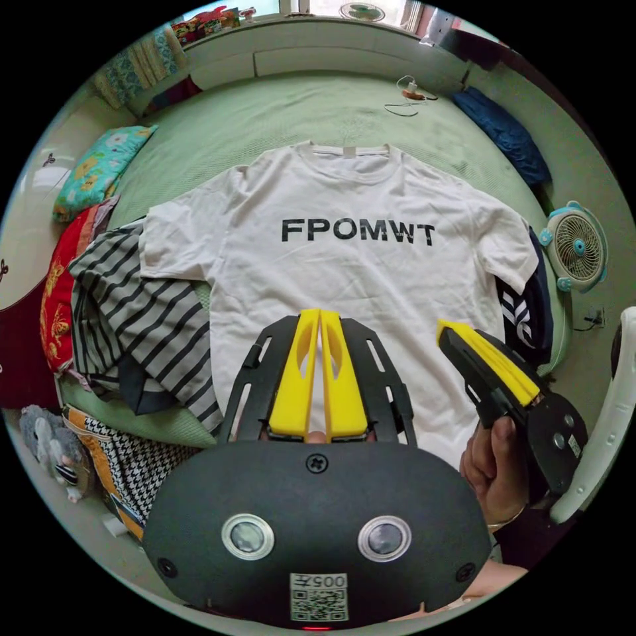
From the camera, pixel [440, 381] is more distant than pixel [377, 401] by nine inches.
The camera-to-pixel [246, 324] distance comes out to twelve inches.
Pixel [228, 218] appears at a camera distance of twelve inches.
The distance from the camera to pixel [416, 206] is twelve inches.
